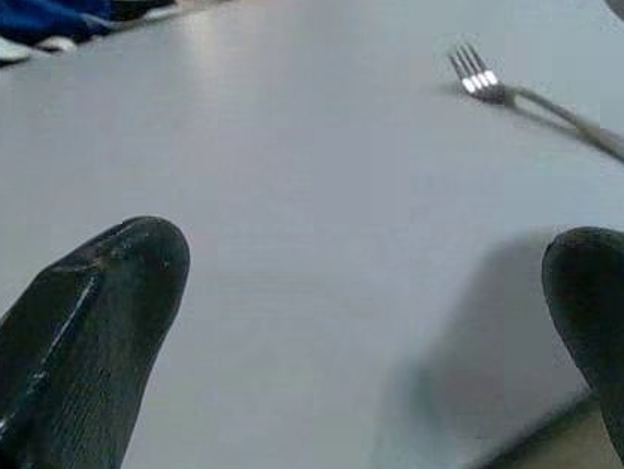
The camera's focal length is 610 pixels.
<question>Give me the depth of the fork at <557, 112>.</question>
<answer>36.3 centimetres</answer>
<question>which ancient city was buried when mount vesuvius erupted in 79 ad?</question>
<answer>pompeii was buried by that eruption, along with nearby herculaneum.</answer>
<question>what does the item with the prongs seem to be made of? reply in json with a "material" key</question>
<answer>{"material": "metal"}</answer>
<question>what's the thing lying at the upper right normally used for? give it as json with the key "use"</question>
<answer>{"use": "eating food"}</answer>
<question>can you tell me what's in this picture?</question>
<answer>two dark gripper fingers reach over a pale grey surface with a silver fork lying at the upper right and some blue and white material in the top left corner.</answer>
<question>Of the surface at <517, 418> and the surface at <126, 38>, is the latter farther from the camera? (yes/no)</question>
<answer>Yes</answer>
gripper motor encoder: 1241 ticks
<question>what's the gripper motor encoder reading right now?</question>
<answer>1241 ticks</answer>
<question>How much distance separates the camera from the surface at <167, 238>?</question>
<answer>9.9 centimetres</answer>
